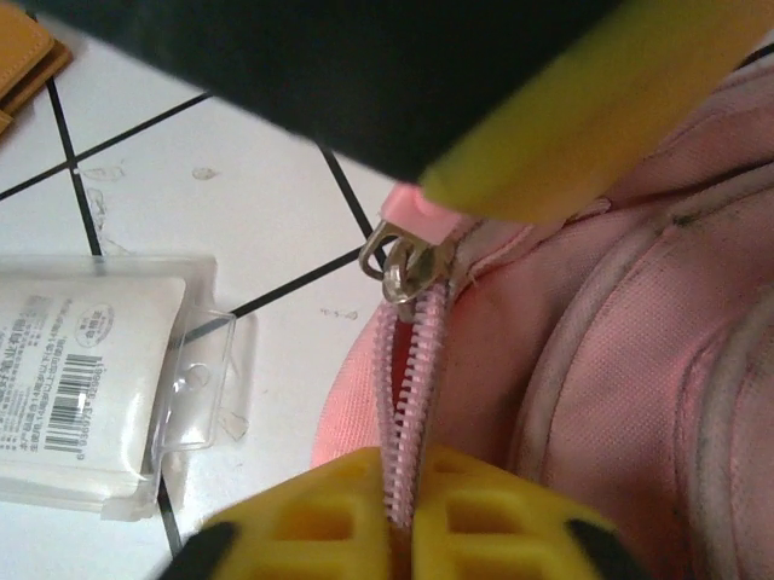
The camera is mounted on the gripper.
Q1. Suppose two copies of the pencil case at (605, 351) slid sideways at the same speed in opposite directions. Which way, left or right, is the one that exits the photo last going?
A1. left

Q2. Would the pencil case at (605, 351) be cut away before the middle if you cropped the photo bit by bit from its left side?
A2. no

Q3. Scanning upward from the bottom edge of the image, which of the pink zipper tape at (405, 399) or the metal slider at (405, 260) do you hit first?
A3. the pink zipper tape

